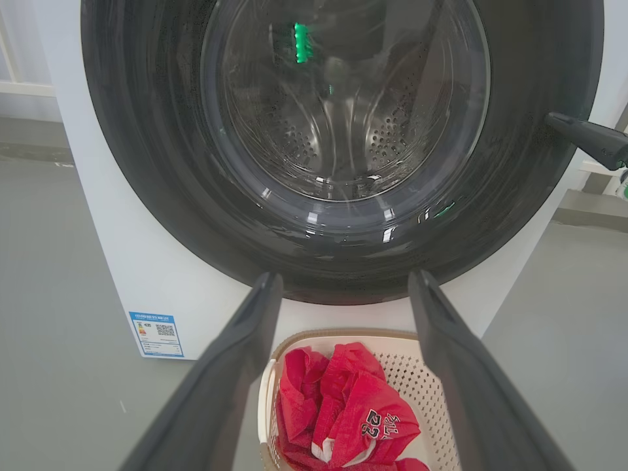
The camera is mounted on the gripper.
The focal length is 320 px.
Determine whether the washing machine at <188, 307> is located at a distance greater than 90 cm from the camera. no
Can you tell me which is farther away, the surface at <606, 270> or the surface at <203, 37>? the surface at <606, 270>
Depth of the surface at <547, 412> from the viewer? 53.5 cm
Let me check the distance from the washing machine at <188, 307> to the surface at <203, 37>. 36.0 cm
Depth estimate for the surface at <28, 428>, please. 47.4 cm
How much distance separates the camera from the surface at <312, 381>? 44.9 cm
